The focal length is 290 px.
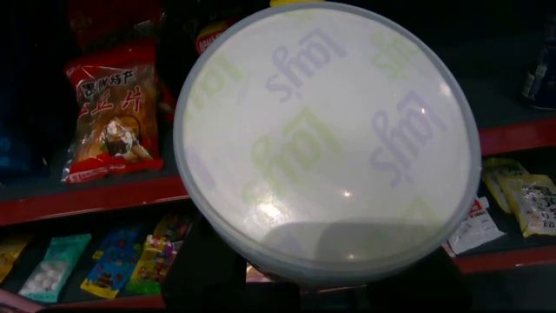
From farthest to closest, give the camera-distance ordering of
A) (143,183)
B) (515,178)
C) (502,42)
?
(515,178) > (502,42) > (143,183)

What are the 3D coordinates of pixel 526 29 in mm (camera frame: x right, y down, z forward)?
(546, -294, 626)

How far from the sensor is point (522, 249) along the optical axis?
697mm

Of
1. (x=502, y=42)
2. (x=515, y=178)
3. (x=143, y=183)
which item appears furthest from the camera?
(x=515, y=178)

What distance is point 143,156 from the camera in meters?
0.47

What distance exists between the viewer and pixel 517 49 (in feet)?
1.89

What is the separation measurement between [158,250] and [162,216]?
130mm

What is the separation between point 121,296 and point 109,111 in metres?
0.56

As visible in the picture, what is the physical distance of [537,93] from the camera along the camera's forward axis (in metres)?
0.44

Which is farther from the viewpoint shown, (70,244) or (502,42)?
(70,244)

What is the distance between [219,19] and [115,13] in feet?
0.73

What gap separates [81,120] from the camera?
1.701 ft

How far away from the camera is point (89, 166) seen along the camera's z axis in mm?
490

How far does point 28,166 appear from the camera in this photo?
21.45 inches

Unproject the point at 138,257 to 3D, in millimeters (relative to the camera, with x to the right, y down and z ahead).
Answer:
(-422, 284, 836)

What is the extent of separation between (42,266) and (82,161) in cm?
74.5

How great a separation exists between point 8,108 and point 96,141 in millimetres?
219

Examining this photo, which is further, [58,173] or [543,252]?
[543,252]

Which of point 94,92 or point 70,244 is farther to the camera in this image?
point 70,244

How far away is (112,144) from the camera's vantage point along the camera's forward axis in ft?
1.58

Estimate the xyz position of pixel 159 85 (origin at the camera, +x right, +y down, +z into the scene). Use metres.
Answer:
(-0.253, -0.161, 0.588)

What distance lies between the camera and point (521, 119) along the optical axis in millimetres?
438

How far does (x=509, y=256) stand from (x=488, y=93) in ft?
1.51
